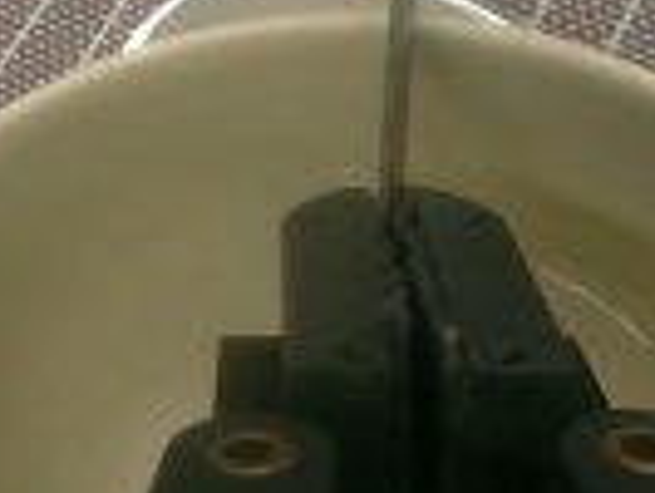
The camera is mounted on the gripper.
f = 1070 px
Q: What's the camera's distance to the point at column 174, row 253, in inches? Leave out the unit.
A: 4.8
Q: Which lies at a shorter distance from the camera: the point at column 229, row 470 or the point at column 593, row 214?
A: point at column 229, row 470
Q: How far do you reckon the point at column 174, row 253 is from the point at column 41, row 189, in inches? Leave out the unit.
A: 0.8
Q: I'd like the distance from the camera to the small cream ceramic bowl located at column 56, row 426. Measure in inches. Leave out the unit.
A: 5.1
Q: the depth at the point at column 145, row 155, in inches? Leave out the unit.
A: 4.3
